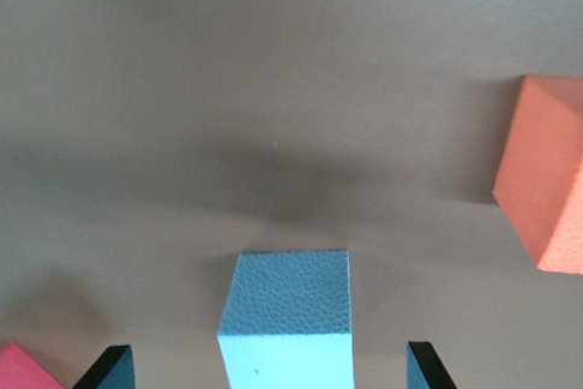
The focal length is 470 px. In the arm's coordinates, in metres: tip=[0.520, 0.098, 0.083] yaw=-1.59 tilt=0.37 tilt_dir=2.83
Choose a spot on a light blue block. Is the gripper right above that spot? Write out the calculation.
Light blue block: pixel (287, 321)
Going straight down, the gripper lands at: (298, 217)
Gap right in the image: about 0.000 m
Gap up in the image: about -0.028 m
Image right, in the arm's axes = (cos(yaw), sin(yaw)) = (cos(-1.59), sin(-1.59)) = (-0.019, -1.000)
Image up, in the arm's axes = (-sin(yaw), cos(yaw)) = (1.000, -0.019)
Move = gap right * image right + gap up * image up = 0.000 * (-0.019, -1.000) + (-0.028) * (1.000, -0.019) = (-0.028, 0.001) m
Goal = tip + move = (0.520, 0.098) + (-0.028, 0.001) = (0.492, 0.099) m
Distance to move = sqrt((-0.028)^2 + 0.001^2) = 0.028 m
Lined up (within 0.02 m)? 0.028 >= 0.02, so no
